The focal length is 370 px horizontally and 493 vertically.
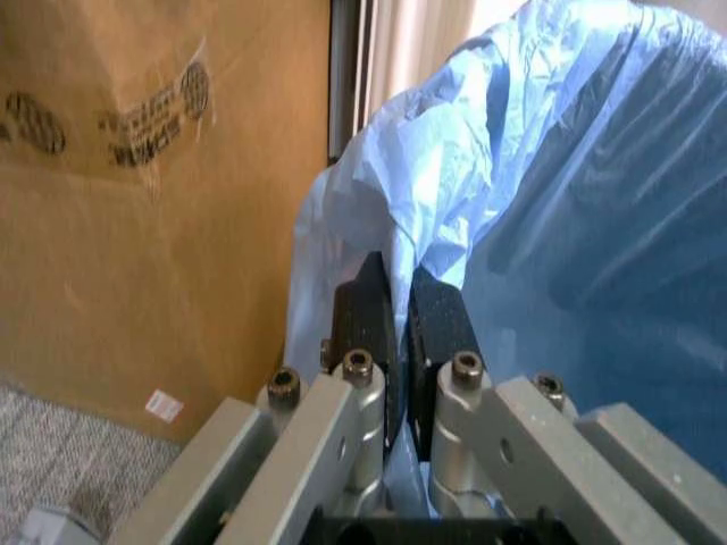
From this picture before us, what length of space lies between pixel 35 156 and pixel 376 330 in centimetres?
20.7

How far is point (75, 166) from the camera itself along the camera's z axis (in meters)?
0.194

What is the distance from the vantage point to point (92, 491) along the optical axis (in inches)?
15.17

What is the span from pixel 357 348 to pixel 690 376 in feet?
0.699

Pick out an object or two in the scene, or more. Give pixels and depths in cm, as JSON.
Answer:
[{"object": "blue bag", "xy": [545, 183], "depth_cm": 18.6}]

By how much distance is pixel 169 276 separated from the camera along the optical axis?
0.787ft

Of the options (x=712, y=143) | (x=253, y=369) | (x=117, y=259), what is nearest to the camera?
(x=712, y=143)

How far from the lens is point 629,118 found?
162 mm

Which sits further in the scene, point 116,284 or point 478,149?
point 116,284

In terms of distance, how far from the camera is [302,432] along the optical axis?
0.072m

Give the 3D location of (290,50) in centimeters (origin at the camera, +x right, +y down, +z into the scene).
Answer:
(-6.3, -15.3, 33.3)

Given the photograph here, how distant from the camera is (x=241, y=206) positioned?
11.78 inches

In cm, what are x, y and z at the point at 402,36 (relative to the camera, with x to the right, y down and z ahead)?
(4.7, -19.6, 40.3)

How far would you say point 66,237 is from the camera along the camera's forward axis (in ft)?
0.749

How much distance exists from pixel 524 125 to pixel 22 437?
53.8 centimetres

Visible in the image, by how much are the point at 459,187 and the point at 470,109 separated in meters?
0.020

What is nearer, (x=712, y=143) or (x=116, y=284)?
(x=712, y=143)

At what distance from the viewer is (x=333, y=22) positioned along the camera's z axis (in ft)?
1.437
